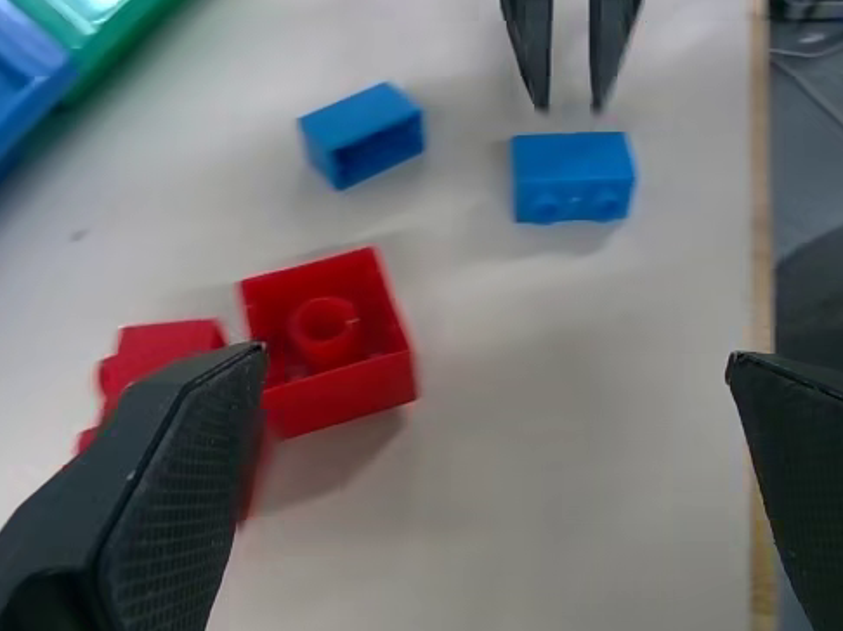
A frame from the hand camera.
The real-world width of the blue block at (359, 136) is close to 2.5 cm.
The camera sees the blue block at (359, 136) at a depth of 20.0 cm.
The length of the blue block at (359, 136) is about 3.7 cm.
